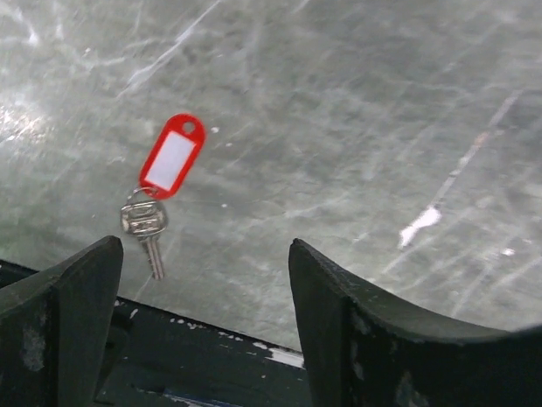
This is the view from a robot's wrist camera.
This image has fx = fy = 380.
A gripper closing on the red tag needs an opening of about 2.1 centimeters.
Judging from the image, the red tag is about 4.8 centimeters long.
